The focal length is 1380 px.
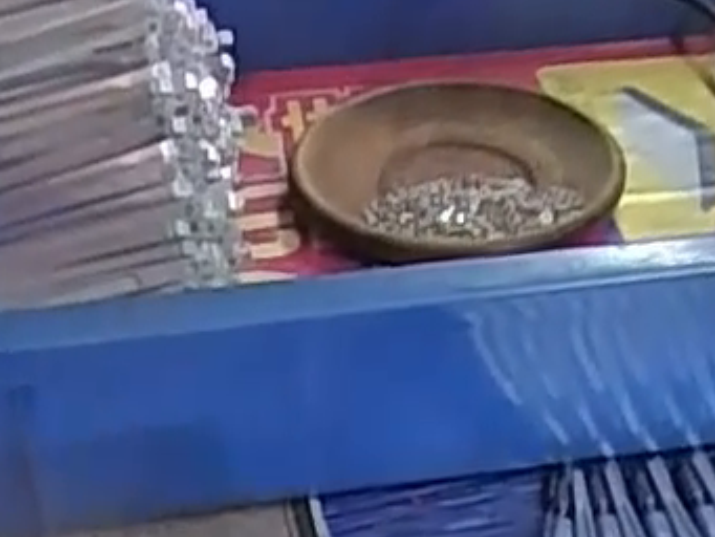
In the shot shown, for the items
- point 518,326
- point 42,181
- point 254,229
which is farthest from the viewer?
point 254,229

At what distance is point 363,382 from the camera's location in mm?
345

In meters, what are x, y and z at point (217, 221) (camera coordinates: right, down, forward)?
(-0.042, -0.014, 0.422)

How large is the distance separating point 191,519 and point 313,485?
0.04 meters

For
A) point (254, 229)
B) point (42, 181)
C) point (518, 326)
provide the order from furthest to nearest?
point (254, 229) → point (42, 181) → point (518, 326)

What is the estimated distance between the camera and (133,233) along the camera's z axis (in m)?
0.41

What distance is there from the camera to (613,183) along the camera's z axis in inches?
18.79

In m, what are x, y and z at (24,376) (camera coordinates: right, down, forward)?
(-0.077, 0.025, 0.322)

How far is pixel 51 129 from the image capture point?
0.42 m

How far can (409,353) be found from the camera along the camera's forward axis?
34.0 centimetres

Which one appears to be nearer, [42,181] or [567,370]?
[567,370]

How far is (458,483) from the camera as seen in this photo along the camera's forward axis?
0.38 metres

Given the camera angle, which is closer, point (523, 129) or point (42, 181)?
point (42, 181)

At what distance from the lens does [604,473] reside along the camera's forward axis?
374 millimetres

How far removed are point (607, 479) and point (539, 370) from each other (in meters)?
0.04

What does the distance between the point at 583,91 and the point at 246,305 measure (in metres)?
0.27

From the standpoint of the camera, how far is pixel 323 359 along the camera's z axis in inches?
13.28

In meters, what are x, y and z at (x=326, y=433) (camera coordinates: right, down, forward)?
(-0.008, 0.043, 0.357)

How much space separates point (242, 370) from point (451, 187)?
0.18m

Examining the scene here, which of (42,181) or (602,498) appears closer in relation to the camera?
(602,498)

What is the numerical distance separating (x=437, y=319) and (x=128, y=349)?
2.88 inches

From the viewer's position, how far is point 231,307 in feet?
1.06

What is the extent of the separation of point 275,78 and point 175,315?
25.8cm
